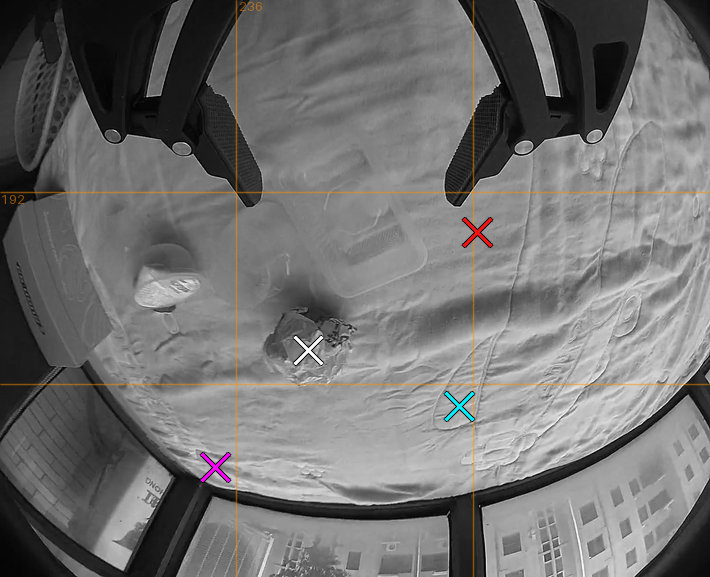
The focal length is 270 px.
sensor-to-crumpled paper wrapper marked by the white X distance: 15.0 cm
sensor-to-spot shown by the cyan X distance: 22.8 cm
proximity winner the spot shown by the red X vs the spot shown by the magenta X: the spot shown by the red X
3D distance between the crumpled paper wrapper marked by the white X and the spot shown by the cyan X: 17.0 cm
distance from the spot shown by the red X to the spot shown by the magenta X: 55.9 cm
